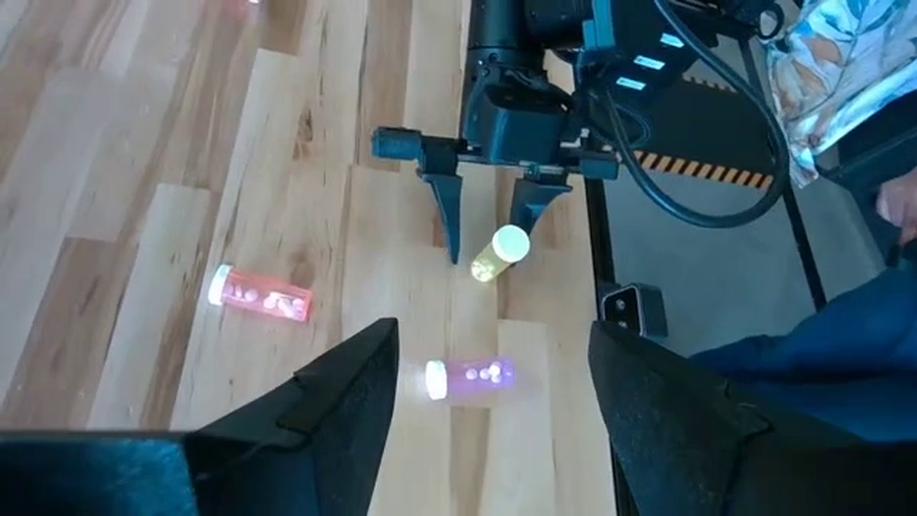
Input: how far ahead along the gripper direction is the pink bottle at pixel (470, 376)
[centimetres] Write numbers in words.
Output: twenty-one centimetres
